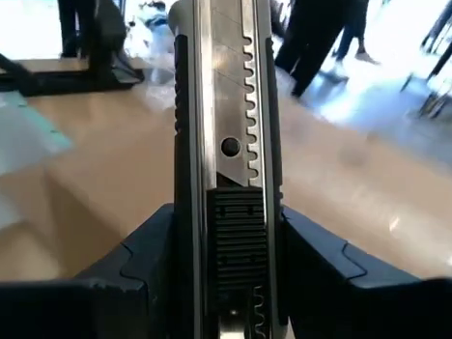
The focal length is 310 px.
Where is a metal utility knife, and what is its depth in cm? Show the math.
Location: (228, 142)
Edges: (176, 166), (280, 163)
Apparent size = sqrt((280 - 176)^2 + (166 - 163)^2) = 104 px
Physical size ≈ 3.0 cm
Distance from the camera = focal length * physical size / apparent size = 310 * 3.0 / 104 = 8.9 cm
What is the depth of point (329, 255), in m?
0.069
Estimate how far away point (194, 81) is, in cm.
9.2
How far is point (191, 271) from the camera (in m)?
0.080
